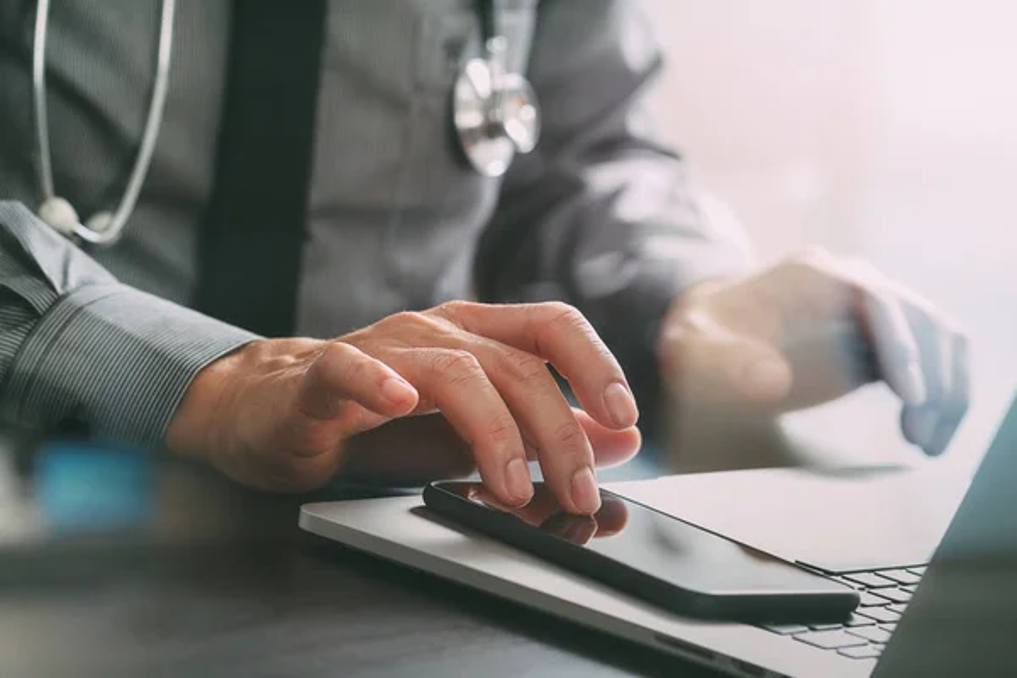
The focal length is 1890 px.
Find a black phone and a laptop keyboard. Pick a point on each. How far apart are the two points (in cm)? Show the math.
Black phone: at (651, 556), depth ≈ 59.5 cm
Laptop keyboard: at (866, 614), depth ≈ 59.3 cm
Difference in the image plane ≈ 7.0 cm
Depth difference = 59.5 − 59.3 = 0.2 cm
Total distance = √(difference in the image plane² + depth difference²) = √(7.0² + 0.2²) = 7.0 cm
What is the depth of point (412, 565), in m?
0.616
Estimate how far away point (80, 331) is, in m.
0.862
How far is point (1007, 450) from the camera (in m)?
0.522
